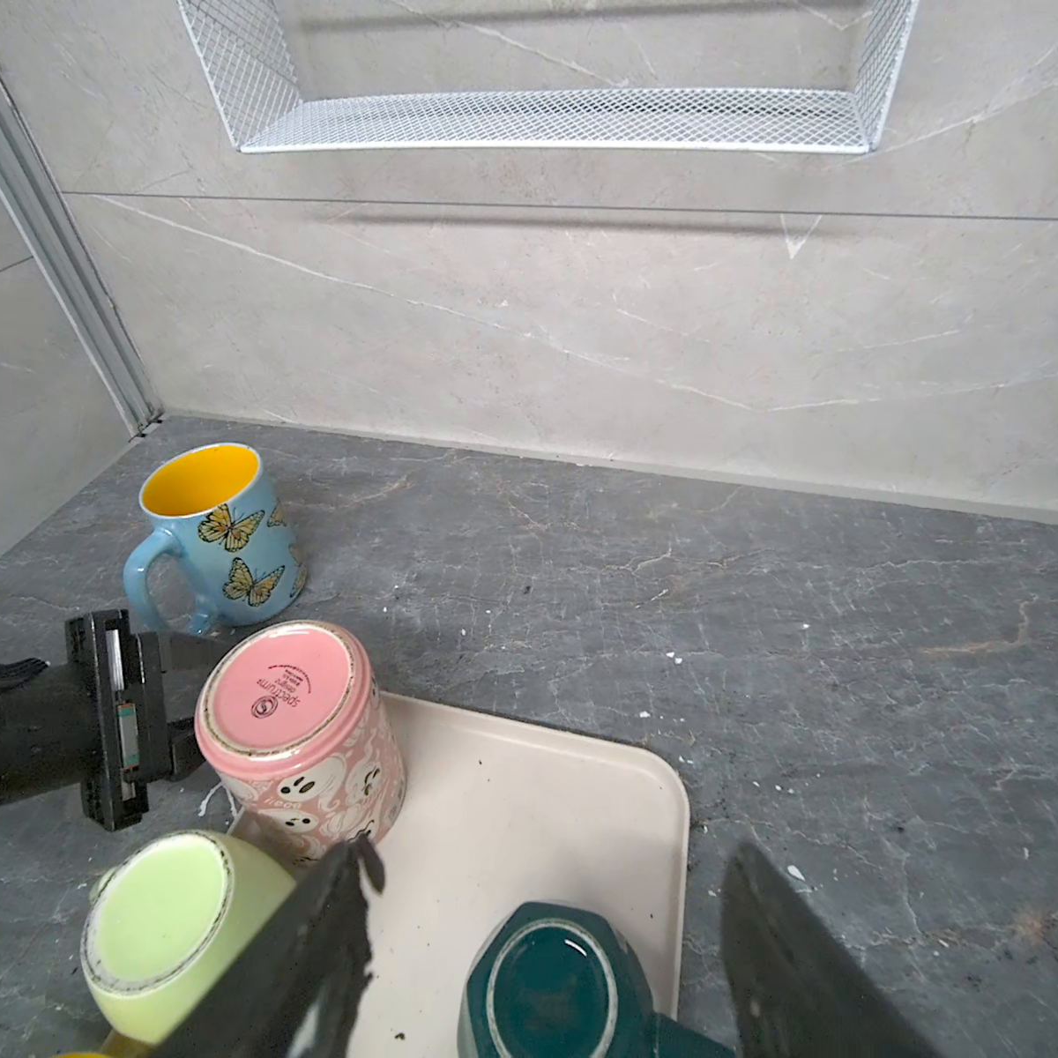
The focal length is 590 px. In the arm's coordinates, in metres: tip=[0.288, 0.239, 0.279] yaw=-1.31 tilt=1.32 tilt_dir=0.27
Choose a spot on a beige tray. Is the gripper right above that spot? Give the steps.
Beige tray: pixel (542, 813)
Spot straight below the gripper: below the picture
Error right in the picture ≈ -0.010 m
Error up in the picture ≈ 0.131 m
Picture right, in the arm's axes = (cos(yaw), sin(yaw)) = (cos(-1.31), sin(-1.31)) = (0.258, -0.966)
Picture up, in the arm's axes = (-sin(yaw), cos(yaw)) = (0.966, 0.258)
Move = error right * picture right + error up * picture up = -0.010 * (0.258, -0.966) + 0.131 * (0.966, 0.258) = (0.124, 0.043) m
New position = tip + move = (0.288, 0.239) + (0.124, 0.043) = (0.412, 0.282) m
Length of the move = sqrt(0.124^2 + 0.043^2) = 0.131 m
Lined up (within 0.02 m)? 0.131 >= 0.02, so no
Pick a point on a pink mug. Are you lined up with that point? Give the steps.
Pink mug: pixel (290, 721)
Spot straight below the gripper: below the picture
Error right in the picture ≈ -0.128 m
Error up in the picture ≈ 0.124 m
Picture right, in the arm's axes = (cos(yaw), sin(yaw)) = (cos(-1.31), sin(-1.31)) = (0.258, -0.966)
Picture up, in the arm's axes = (-sin(yaw), cos(yaw)) = (0.966, 0.258)
Move = error right * picture right + error up * picture up = -0.128 * (0.258, -0.966) + 0.124 * (0.966, 0.258) = (0.087, 0.156) m
New position = tip + move = (0.288, 0.239) + (0.087, 0.156) = (0.375, 0.395) m
Length of the move = sqrt(0.087^2 + 0.156^2) = 0.179 m
Lined up (within 0.02 m)? 0.179 >= 0.02, so no
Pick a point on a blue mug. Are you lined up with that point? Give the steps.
Blue mug: pixel (219, 531)
Spot straight below the gripper: below the picture
Error right in the picture ≈ -0.234 m
Error up in the picture ≈ 0.282 m
Picture right, in the arm's axes = (cos(yaw), sin(yaw)) = (cos(-1.31), sin(-1.31)) = (0.258, -0.966)
Picture up, in the arm's axes = (-sin(yaw), cos(yaw)) = (0.966, 0.258)
Move = error right * picture right + error up * picture up = -0.234 * (0.258, -0.966) + 0.282 * (0.966, 0.258) = (0.212, 0.299) m
New position = tip + move = (0.288, 0.239) + (0.212, 0.299) = (0.500, 0.538) m
Length of the move = sqrt(0.212^2 + 0.299^2) = 0.367 m
Lined up (within 0.02 m)? 0.367 >= 0.02, so no
